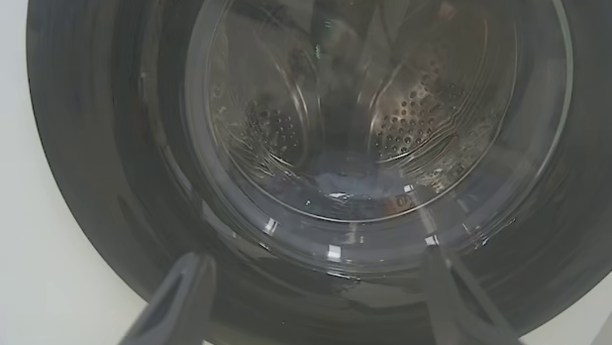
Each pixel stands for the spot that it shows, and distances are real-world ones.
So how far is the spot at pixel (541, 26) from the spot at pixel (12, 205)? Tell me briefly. Estimated: 0.441 m.
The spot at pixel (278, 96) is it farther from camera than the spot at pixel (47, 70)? Yes.
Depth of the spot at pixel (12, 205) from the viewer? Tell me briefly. Its depth is about 0.402 m.
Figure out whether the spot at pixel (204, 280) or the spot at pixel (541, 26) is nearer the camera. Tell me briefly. It's the spot at pixel (204, 280).
